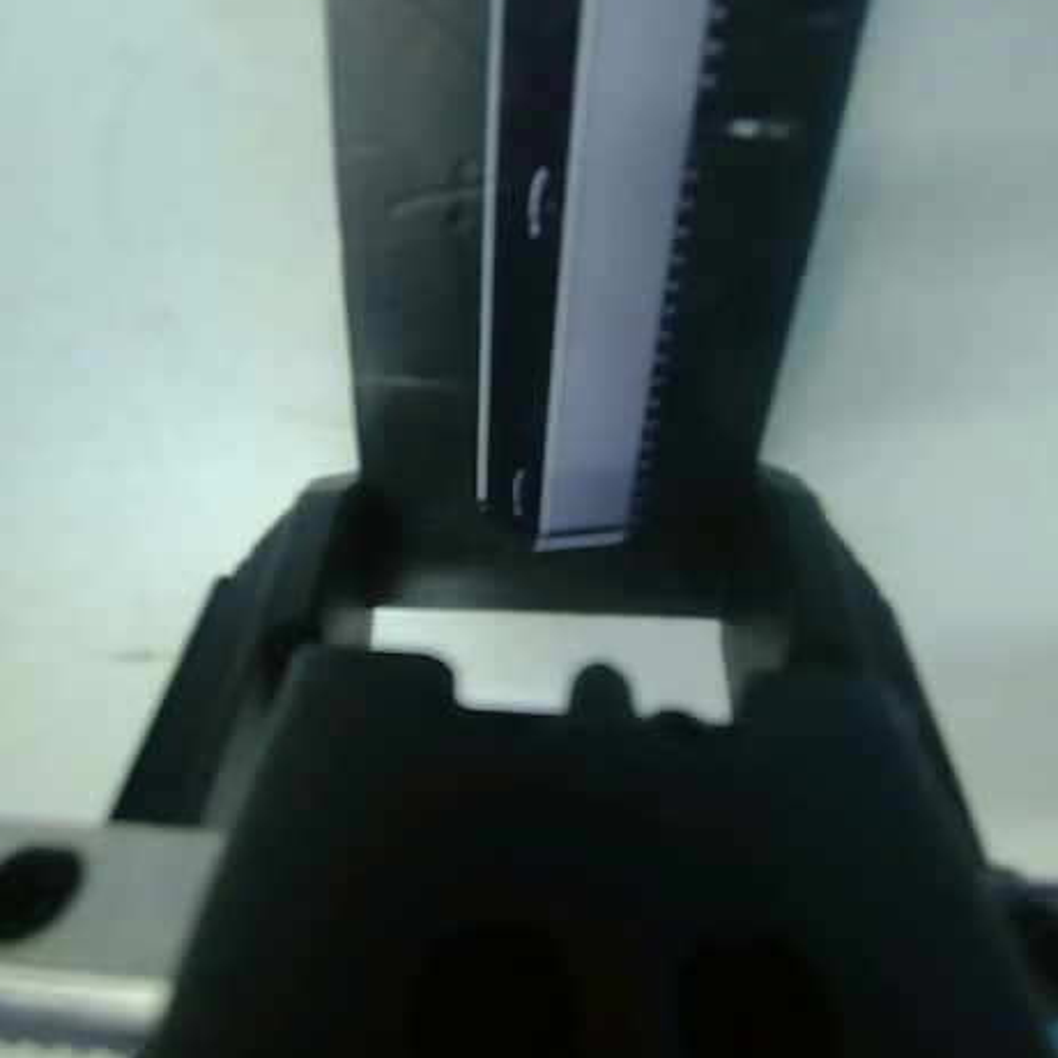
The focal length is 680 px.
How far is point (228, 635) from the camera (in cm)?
7.5
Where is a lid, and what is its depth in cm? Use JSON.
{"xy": [587, 261], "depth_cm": 7.9}
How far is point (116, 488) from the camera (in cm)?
11.0
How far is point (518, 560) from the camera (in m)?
0.10
